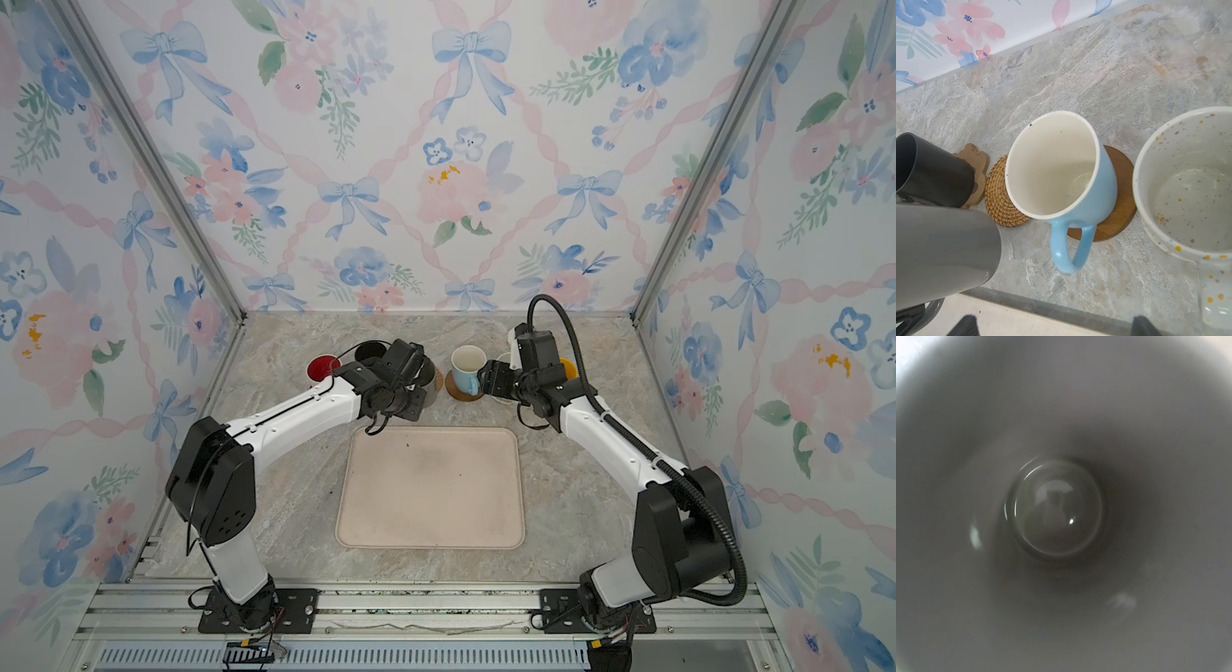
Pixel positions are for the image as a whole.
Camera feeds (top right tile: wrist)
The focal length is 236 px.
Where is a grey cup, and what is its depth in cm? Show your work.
Location: (909, 253)
Endpoints: (896, 203), (927, 302)
Size in the image = √((927 - 896)² + (302 - 203)²) = 104 px
Actual size ≈ 7.5 cm
Depth = focal length × actual size / size in the image = 236 × 7.5 / 104 = 17.0 cm
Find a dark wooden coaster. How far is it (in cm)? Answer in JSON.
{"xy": [1120, 209], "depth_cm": 25.2}
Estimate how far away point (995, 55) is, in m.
0.45
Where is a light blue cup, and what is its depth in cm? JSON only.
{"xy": [1063, 173], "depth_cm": 25.8}
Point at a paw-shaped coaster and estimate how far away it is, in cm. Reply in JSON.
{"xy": [975, 158], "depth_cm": 38.8}
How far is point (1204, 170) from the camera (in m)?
0.22
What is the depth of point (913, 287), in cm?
16.7
